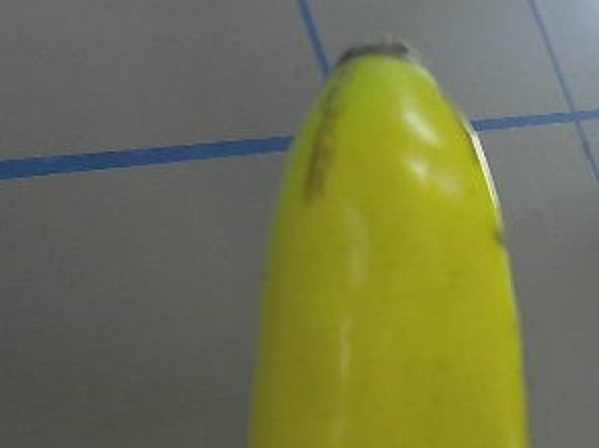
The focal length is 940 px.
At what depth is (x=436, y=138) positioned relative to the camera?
0.142 m

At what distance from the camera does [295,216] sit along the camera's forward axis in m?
0.139

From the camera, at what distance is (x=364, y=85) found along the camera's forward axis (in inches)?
5.83

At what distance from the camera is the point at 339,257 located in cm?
13.0

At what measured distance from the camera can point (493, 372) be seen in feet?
0.420

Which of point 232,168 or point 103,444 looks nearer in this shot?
point 103,444

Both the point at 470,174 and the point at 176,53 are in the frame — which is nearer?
the point at 470,174

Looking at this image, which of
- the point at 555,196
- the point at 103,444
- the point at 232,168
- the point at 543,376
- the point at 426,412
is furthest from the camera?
the point at 555,196

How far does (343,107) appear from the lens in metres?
0.146

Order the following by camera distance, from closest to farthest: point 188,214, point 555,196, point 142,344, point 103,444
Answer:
point 103,444
point 142,344
point 188,214
point 555,196

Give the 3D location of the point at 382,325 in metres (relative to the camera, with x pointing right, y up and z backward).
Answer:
(0.011, -0.014, -0.125)

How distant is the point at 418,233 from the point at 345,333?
0.057 feet

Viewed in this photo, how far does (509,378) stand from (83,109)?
43.7 centimetres

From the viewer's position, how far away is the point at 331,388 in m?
0.124

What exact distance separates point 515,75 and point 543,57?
3.12 inches

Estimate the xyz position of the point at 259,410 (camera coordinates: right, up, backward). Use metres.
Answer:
(-0.006, -0.026, -0.133)

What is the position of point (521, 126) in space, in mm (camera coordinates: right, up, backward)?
(215, 95, -909)

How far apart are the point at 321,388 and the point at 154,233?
425 mm

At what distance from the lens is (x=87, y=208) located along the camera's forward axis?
512 mm

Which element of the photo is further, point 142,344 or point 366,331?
point 142,344

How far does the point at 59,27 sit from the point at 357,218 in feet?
1.465

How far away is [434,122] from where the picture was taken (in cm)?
14.5

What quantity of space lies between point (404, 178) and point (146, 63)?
1.530 feet
